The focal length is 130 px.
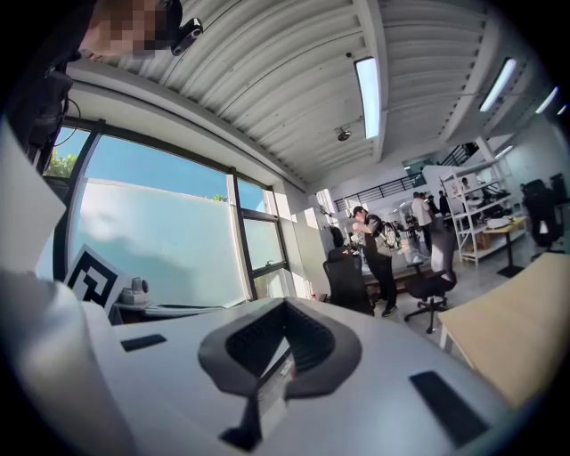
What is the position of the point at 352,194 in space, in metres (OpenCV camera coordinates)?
(3.016, -1.671, 5.792)

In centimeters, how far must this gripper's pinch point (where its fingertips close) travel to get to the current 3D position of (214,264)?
140.1

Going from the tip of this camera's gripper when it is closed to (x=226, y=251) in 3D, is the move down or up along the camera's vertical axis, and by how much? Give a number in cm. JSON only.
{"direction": "down", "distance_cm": 18.6}

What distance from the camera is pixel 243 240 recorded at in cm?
153.7

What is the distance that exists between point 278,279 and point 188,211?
1.60 m

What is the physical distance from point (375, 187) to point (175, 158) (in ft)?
21.97

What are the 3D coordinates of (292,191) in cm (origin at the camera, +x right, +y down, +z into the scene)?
(10.0, -78.0, 259.2)

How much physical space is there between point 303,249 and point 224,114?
208.8 centimetres

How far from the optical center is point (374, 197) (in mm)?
5305

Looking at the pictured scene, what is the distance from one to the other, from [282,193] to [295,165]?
635mm

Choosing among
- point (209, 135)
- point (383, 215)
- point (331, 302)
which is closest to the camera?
point (209, 135)

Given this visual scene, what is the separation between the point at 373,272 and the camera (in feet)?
5.60

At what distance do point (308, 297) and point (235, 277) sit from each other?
1156 mm

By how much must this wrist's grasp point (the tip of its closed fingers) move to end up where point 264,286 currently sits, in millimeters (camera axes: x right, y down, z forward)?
(-311, 737, 1692)

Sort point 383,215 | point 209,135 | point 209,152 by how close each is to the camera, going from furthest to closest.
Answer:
point 383,215, point 209,152, point 209,135

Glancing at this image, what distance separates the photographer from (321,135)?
68.80 inches

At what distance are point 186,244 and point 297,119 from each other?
1.90 m

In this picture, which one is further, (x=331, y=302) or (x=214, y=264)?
(x=331, y=302)

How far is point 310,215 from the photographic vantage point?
2.06 metres

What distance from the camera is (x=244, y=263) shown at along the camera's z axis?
1.48m

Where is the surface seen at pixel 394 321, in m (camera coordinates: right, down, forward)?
(1.355, 1.145, 1.224)

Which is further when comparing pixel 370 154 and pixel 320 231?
pixel 370 154

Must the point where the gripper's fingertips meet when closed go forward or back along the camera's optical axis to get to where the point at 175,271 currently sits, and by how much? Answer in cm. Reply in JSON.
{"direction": "forward", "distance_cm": 81.2}

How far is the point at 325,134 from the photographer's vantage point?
172.2 cm

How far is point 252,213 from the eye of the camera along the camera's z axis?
1827mm

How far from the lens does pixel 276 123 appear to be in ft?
4.65

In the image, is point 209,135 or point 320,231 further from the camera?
point 320,231
